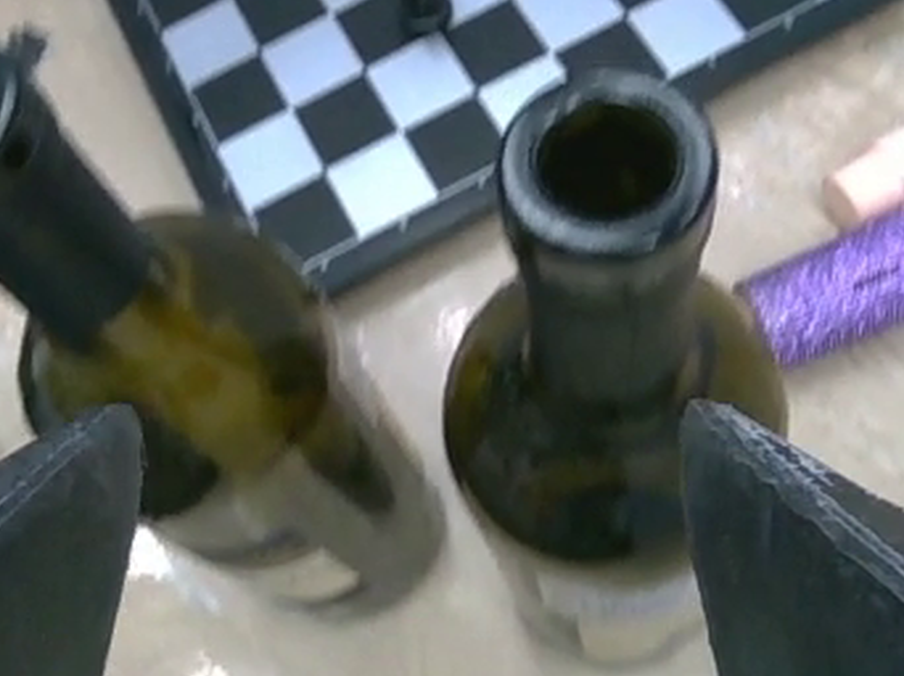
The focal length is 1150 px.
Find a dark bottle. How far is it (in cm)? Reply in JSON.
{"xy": [611, 339], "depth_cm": 17.0}
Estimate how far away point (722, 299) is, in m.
0.236
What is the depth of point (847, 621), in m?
0.096
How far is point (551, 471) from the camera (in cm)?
22.2
